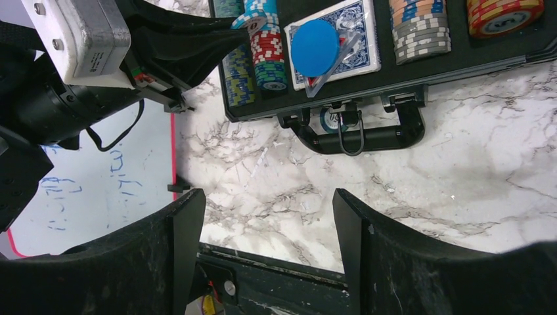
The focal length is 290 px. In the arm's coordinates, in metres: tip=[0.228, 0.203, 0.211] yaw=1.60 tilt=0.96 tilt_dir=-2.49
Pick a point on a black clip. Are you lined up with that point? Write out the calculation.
Black clip: at (343, 149)
Where the gripper would land if lowered vertically: (397, 155)
Gap right in the picture ~ -0.048 m
Gap up in the picture ~ 0.006 m
Picture right, in the arm's axes = (cos(yaw), sin(yaw)) = (cos(1.60), sin(1.60)) = (-0.029, 1.000)
Picture up, in the arm's axes = (-sin(yaw), cos(yaw)) = (-1.000, -0.029)
Move = gap right * picture right + gap up * picture up = -0.048 * (-0.029, 1.000) + 0.006 * (-1.000, -0.029) = (-0.005, -0.048) m
Goal = tip + move = (0.228, 0.203) + (-0.005, -0.048) = (0.223, 0.155) m
Distance to move = sqrt((-0.005)**2 + (-0.048)**2) = 0.048 m
Lined up (within 0.02 m)? 0.048 >= 0.02, so no
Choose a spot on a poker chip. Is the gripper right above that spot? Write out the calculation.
Poker chip: at (498, 18)
Where the gripper would land if lowered vertically: (397, 155)
Gap right in the picture ~ 0.081 m
Gap up in the picture ~ 0.105 m
Picture right, in the arm's axes = (cos(yaw), sin(yaw)) = (cos(1.60), sin(1.60)) = (-0.029, 1.000)
Picture up, in the arm's axes = (-sin(yaw), cos(yaw)) = (-1.000, -0.029)
Move = gap right * picture right + gap up * picture up = 0.081 * (-0.029, 1.000) + 0.105 * (-1.000, -0.029) = (-0.107, 0.078) m
Goal = tip + move = (0.228, 0.203) + (-0.107, 0.078) = (0.121, 0.281) m
Distance to move = sqrt((-0.107)**2 + 0.078**2) = 0.132 m
Lined up (within 0.02 m)? 0.132 >= 0.02, so no
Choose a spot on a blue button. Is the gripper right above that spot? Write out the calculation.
Blue button: at (316, 46)
Where the gripper would land if lowered vertically: (397, 155)
Gap right in the picture ~ -0.050 m
Gap up in the picture ~ 0.105 m
Picture right, in the arm's axes = (cos(yaw), sin(yaw)) = (cos(1.60), sin(1.60)) = (-0.029, 1.000)
Picture up, in the arm's axes = (-sin(yaw), cos(yaw)) = (-1.000, -0.029)
Move = gap right * picture right + gap up * picture up = -0.050 * (-0.029, 1.000) + 0.105 * (-1.000, -0.029) = (-0.104, -0.053) m
Goal = tip + move = (0.228, 0.203) + (-0.104, -0.053) = (0.124, 0.150) m
Distance to move = sqrt((-0.104)**2 + (-0.053)**2) = 0.117 m
Lined up (within 0.02 m)? 0.117 >= 0.02, so no
